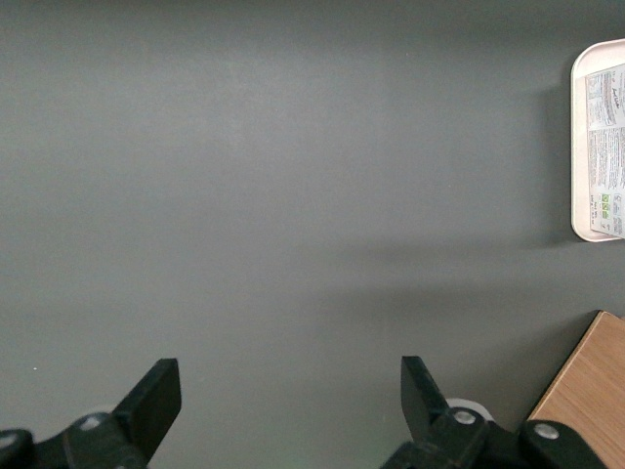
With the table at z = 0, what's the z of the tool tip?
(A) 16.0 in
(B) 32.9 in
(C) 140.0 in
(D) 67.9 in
A
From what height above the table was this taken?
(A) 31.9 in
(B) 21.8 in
B
